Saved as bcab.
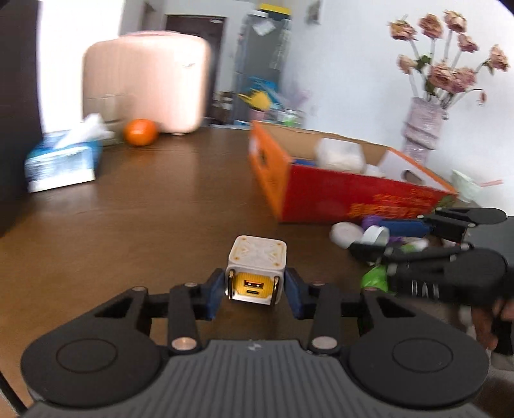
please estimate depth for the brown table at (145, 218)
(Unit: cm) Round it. 23 cm
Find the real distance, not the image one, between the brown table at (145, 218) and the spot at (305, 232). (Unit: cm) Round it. 17 cm
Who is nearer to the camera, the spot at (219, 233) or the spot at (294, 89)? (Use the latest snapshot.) the spot at (219, 233)
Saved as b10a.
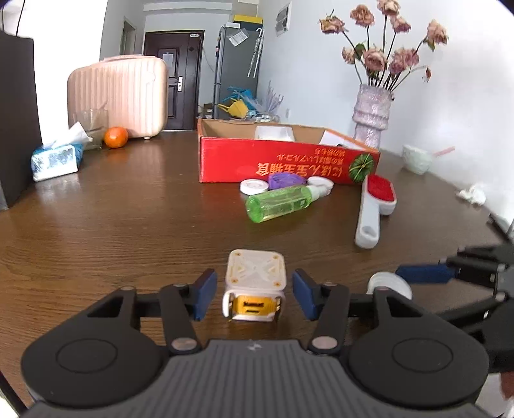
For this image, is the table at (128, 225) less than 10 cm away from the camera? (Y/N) N
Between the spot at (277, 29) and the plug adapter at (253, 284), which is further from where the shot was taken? the spot at (277, 29)
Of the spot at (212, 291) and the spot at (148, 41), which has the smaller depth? the spot at (212, 291)
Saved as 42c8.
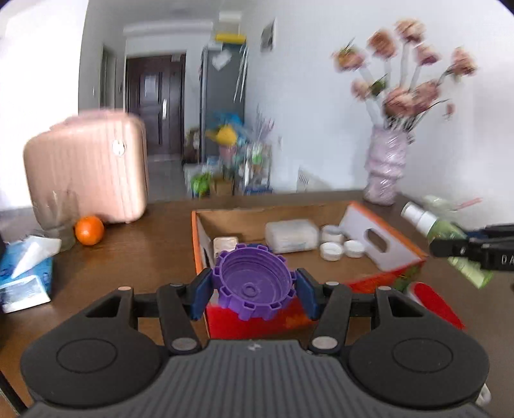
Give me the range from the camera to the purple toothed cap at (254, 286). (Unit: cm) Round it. 15 cm
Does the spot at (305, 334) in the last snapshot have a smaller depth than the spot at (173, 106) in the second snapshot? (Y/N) Y
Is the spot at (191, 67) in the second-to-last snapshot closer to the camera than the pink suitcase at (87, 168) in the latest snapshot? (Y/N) N
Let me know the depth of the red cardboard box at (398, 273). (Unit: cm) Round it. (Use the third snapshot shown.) 28 cm
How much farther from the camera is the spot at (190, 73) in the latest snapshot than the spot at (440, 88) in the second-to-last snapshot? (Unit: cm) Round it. 328 cm
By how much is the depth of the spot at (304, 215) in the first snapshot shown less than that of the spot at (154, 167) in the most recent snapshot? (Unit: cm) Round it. 370 cm
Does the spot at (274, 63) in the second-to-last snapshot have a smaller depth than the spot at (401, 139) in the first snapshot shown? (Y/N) N
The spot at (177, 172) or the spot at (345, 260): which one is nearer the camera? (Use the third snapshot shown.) the spot at (345, 260)
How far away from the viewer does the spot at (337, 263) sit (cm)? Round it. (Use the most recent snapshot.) 40 cm
